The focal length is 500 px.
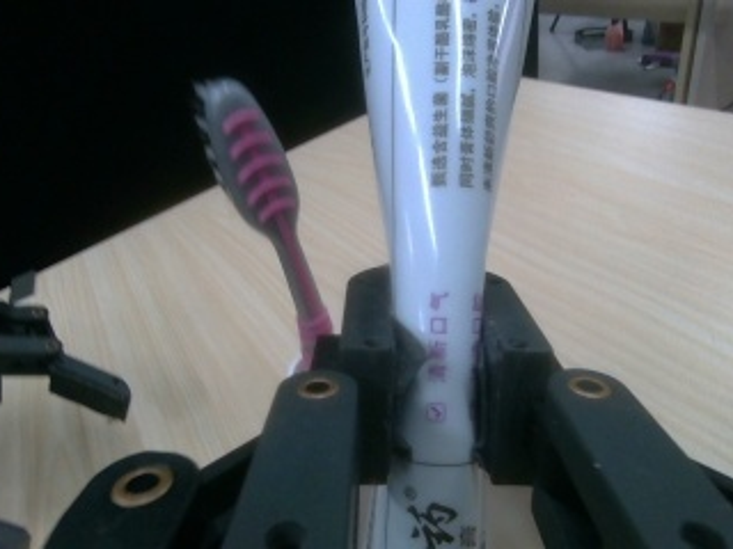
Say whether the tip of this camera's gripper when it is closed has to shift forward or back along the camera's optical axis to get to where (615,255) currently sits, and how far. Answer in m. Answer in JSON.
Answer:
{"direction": "forward", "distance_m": 0.185}

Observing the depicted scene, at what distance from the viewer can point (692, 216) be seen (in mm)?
306

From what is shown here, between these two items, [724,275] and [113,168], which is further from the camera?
[113,168]

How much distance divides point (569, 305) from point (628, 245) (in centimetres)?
6.4

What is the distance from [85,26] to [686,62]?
159.9cm

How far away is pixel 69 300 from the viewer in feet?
1.353

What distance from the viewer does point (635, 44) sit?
2.155m

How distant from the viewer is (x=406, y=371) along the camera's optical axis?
83 mm

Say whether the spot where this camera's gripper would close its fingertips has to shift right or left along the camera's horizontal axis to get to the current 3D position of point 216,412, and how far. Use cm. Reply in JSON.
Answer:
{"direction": "left", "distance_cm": 9.5}

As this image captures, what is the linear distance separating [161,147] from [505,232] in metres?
0.385

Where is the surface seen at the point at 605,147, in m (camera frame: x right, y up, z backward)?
(0.190, 0.101, -0.389)

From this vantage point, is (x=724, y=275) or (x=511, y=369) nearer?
(x=511, y=369)

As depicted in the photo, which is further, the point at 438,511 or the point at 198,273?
the point at 198,273

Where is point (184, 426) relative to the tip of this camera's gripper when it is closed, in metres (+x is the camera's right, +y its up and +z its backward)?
(-0.113, -0.079, -0.167)

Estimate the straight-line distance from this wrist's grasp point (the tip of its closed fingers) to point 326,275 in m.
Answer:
0.244

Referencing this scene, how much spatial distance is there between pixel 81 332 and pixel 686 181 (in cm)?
44.5

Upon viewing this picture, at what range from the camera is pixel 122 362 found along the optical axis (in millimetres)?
335

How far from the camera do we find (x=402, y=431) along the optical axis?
0.084 metres

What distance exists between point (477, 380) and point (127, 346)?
1.064 feet

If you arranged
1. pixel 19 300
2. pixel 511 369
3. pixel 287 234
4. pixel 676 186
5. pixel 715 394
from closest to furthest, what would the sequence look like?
pixel 511 369 < pixel 287 234 < pixel 715 394 < pixel 676 186 < pixel 19 300

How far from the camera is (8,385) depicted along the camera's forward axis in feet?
1.139

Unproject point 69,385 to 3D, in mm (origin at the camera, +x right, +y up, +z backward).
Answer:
(-141, -53, -240)

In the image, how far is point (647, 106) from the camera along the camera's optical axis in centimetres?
42.2

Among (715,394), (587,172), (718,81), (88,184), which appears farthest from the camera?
(718,81)

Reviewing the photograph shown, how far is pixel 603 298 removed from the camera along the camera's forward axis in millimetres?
273

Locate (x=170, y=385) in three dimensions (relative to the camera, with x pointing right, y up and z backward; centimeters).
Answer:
(-12.0, -6.8, -30.7)

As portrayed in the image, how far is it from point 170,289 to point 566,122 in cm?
36.3
